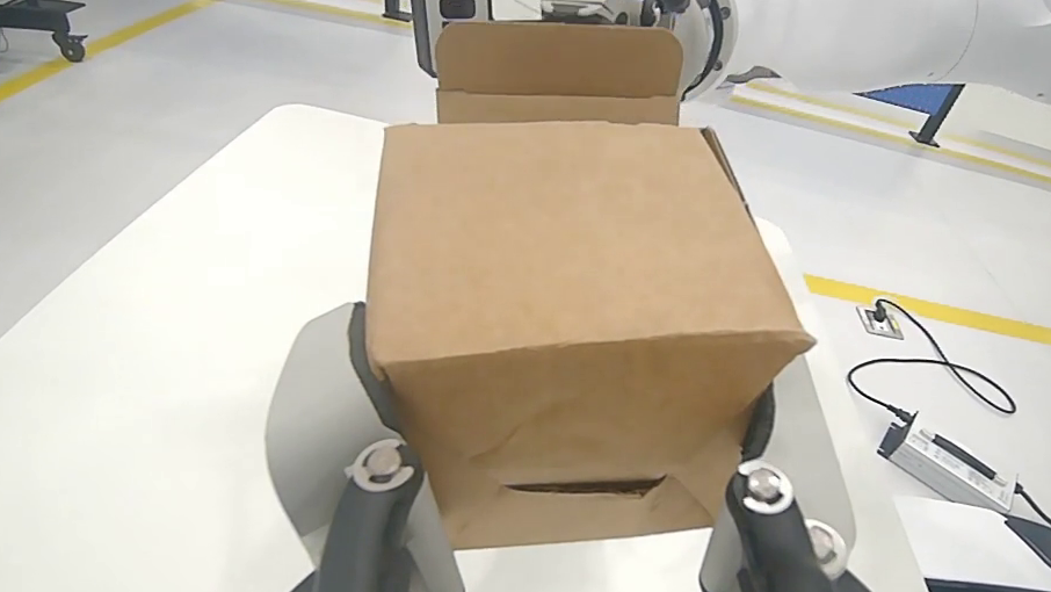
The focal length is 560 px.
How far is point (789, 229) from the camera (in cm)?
198.2
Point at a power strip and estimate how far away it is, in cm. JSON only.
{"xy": [937, 462], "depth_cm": 117.8}
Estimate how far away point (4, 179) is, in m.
1.339
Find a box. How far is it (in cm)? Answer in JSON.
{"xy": [582, 317], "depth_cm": 10.1}
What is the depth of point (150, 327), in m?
0.352
